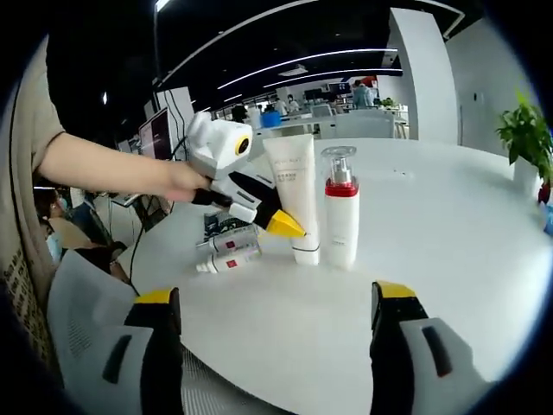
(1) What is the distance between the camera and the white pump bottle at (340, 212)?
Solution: About 0.197 metres.
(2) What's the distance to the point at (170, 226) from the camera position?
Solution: It's 0.492 metres away.
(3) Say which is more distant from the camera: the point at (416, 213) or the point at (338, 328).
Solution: My answer is the point at (416, 213).
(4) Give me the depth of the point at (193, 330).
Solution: Around 0.191 metres.
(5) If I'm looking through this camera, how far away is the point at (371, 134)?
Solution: Around 1.014 metres.
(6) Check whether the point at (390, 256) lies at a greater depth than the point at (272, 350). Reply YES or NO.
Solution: YES
